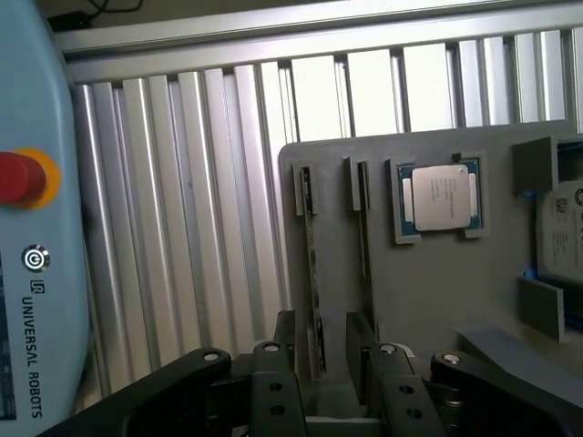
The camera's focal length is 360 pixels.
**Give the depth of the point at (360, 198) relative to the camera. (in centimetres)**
Its depth is about 23.2 cm.

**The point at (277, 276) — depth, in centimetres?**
Maybe 26.0 cm.

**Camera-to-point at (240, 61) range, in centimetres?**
25.4 cm, roughly.

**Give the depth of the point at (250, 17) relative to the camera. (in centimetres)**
The depth is 25.0 cm.

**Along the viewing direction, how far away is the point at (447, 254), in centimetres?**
Roughly 25.2 cm from the viewpoint.

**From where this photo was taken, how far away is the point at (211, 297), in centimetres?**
Its depth is about 26.2 cm.

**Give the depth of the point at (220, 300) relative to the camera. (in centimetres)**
About 26.2 cm.

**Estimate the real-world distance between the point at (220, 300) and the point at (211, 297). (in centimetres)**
approx 0.7 cm

